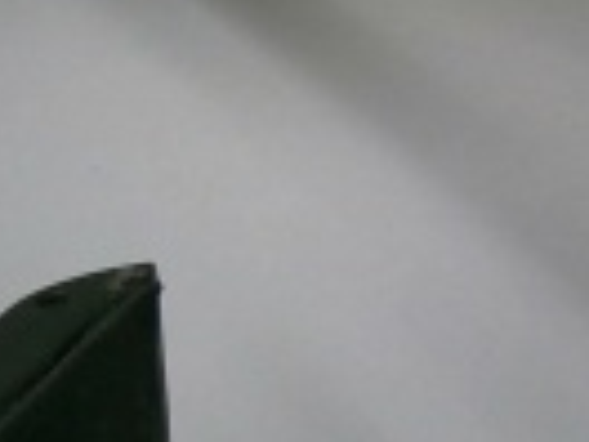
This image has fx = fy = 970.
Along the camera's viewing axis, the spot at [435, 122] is 210 mm out.
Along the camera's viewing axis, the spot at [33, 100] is 240 mm out.
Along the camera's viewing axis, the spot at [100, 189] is 212 mm out.
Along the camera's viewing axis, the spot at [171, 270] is 193 mm out.
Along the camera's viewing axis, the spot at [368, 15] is 244 mm out.
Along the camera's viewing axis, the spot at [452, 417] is 157 mm out.
